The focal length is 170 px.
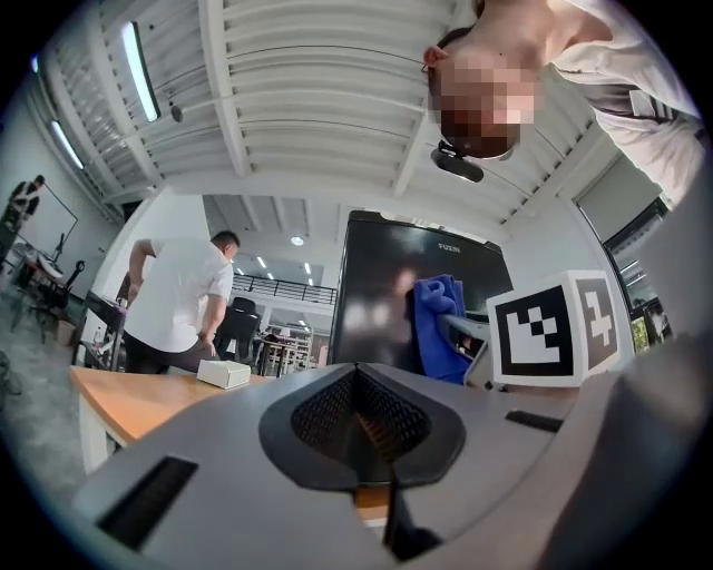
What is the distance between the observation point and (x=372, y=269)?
0.282 meters

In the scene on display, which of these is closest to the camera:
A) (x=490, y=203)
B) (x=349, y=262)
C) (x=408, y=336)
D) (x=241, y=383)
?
(x=408, y=336)

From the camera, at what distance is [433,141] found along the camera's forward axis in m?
1.379

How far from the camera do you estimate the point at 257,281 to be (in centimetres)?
524.6

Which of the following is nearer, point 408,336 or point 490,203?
point 408,336

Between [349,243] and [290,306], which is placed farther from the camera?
[290,306]

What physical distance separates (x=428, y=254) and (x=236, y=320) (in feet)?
7.250

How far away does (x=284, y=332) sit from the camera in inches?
135.37

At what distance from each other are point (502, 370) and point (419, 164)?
7.318ft

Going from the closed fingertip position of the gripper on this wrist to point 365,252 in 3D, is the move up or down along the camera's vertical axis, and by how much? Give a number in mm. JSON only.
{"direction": "up", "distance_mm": 109}

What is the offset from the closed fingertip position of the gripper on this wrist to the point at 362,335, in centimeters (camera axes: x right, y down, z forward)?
(0.2, 2.2, 12.6)

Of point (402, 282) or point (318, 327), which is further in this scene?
point (318, 327)

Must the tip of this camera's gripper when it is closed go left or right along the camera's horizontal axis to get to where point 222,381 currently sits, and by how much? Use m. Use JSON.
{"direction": "left", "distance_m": 0.535}

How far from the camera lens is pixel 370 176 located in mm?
1881

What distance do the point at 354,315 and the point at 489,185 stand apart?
263.7 cm

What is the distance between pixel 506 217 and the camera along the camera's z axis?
2060 millimetres

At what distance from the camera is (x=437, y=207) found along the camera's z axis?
6.624 feet

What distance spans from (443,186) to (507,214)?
1.252 metres

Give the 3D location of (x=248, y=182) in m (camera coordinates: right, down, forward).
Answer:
(-1.358, -1.295, 1.745)

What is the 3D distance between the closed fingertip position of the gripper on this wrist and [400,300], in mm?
169

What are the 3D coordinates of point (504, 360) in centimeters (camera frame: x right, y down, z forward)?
(11.3, 5.9, 9.7)

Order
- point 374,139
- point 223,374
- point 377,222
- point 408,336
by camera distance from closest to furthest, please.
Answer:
point 408,336, point 377,222, point 223,374, point 374,139

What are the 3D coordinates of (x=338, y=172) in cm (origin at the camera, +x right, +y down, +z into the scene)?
(-21.8, -138.4, 186.0)

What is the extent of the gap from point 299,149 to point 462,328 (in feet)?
7.460

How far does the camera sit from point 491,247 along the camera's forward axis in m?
0.362

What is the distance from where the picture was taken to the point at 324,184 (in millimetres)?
1853

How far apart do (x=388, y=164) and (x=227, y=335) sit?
2.803 meters
